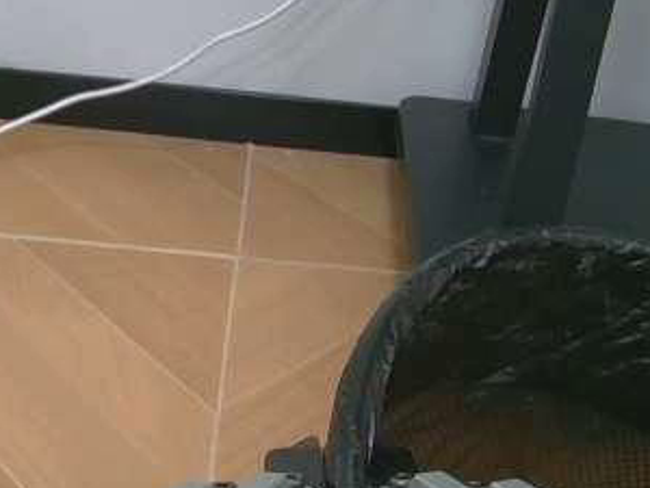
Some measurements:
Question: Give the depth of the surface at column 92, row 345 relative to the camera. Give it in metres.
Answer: 0.647 m

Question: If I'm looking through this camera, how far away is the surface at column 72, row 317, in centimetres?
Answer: 67.2 cm

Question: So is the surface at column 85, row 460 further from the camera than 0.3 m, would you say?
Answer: Yes

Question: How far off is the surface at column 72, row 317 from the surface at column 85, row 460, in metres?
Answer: 0.155 m

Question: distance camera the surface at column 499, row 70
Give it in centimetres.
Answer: 80.2 cm

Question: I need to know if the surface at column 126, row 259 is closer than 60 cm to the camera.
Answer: No

